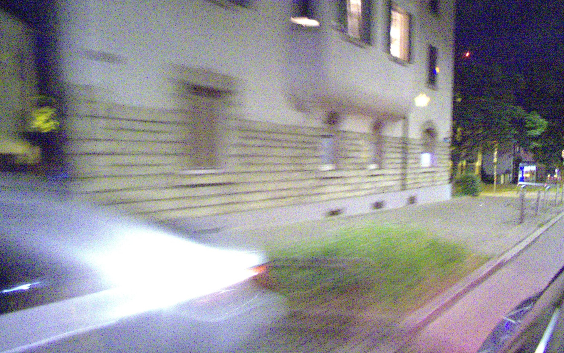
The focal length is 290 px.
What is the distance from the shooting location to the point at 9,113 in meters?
14.5

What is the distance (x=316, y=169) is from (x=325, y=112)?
5.05 ft

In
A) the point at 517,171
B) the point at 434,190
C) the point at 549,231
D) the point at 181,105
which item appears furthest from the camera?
the point at 517,171

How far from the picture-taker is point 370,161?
31.8ft

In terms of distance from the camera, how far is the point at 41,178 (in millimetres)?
1687

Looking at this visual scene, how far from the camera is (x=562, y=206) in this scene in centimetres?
1239

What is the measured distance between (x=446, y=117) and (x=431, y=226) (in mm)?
8328

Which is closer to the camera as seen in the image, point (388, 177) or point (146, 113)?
point (146, 113)

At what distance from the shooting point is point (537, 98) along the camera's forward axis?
26.4m

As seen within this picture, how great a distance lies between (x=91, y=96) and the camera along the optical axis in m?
4.58

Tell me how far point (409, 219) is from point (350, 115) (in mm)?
3397

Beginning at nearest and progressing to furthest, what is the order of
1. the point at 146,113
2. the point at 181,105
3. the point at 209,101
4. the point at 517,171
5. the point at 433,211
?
the point at 146,113 < the point at 181,105 < the point at 209,101 < the point at 433,211 < the point at 517,171

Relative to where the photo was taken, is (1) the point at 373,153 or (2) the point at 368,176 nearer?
(2) the point at 368,176

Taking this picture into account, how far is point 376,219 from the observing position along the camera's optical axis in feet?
26.9

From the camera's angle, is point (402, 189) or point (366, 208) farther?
point (402, 189)

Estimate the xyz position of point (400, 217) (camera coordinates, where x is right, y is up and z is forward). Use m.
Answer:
(3.69, -1.27, 8.77)

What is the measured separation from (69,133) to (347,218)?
265 inches

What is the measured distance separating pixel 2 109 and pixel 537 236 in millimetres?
21196

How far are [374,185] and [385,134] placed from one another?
1.84 m

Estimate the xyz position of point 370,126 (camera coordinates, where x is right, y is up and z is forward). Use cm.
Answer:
(307, 148, 969)

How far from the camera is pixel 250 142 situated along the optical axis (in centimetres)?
659

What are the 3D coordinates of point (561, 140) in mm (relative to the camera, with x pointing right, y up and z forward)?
(25474, 2787, 26230)

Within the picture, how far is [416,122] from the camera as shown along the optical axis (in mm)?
11851
